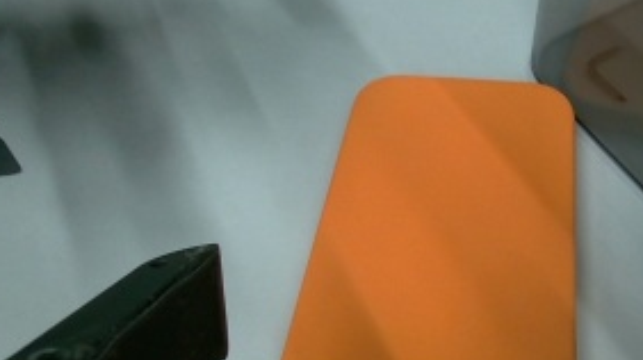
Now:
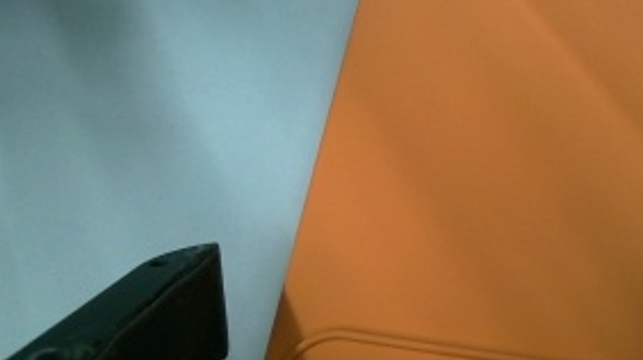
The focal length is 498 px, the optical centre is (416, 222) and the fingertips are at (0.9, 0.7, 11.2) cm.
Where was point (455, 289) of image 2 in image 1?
[414, 340]
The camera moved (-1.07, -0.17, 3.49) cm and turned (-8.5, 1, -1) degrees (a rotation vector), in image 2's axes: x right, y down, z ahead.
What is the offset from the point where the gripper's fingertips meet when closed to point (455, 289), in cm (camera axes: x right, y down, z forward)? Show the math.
Same point in image 1: (414, 340)
Lens distortion: small
Without the rotation = (414, 340) rotated by (8.5, -1, 1) degrees = (404, 264)
Parallax in x = 404 - 455 = -51 px
Pixels from centre = 404 - 416 = -12 px
Depth = (focal length × move right - pixels from centre × move ahead) / parallax = (498 × (-1.07) - (-12) × 3.49) / (-51) = (-532.86 - (-41.88)) / (-51) = -490.98 / (-51) = 9.6 cm
Right of the camera = (x - centre x) × depth / focal length = (455 - 416) × 9.6 / 498 = 0.8 cm
Down from the camera = (y - centre y) × depth / focal length = (289 - 222) × 9.6 / 498 = 1.3 cm
From the fingertips = (right, down, depth) - fingertips = (0.8, 1.3, 9.6) - (0.9, 0.7, 11.2) = (-0.1, 0.6, -1.6) cm
Would closing now pinch that exact spot? yes
